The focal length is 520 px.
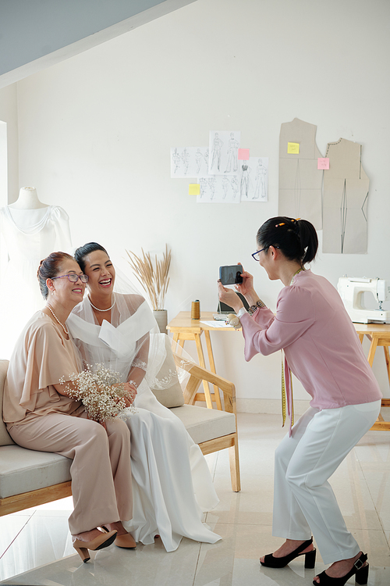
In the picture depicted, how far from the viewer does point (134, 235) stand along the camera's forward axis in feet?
15.1

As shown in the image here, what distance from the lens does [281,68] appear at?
14.4 ft

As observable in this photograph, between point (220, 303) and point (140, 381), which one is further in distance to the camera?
point (220, 303)

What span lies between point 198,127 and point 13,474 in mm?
3343

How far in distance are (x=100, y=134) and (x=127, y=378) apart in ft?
8.79

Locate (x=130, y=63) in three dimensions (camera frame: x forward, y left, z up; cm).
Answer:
(450, 56, 200)

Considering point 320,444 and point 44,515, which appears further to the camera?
point 44,515

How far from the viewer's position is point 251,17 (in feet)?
14.3

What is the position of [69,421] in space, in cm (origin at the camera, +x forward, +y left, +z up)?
(222, 54, -55)

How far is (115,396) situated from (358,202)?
2965 millimetres

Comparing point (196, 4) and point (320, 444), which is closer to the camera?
point (320, 444)

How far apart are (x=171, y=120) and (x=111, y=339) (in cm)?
257

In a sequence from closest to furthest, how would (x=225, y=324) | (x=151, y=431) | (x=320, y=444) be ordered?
(x=320, y=444)
(x=151, y=431)
(x=225, y=324)

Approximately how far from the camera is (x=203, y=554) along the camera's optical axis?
228 cm

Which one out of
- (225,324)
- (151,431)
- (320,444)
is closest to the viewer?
(320,444)

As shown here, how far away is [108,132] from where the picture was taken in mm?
4562

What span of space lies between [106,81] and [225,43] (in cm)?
108

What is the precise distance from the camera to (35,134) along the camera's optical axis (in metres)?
4.63

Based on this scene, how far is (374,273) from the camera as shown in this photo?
14.5 feet

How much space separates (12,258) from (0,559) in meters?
2.01

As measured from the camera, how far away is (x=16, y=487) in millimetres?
2020

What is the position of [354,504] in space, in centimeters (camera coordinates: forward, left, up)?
(280, -86, -114)

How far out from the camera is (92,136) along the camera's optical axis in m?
4.58
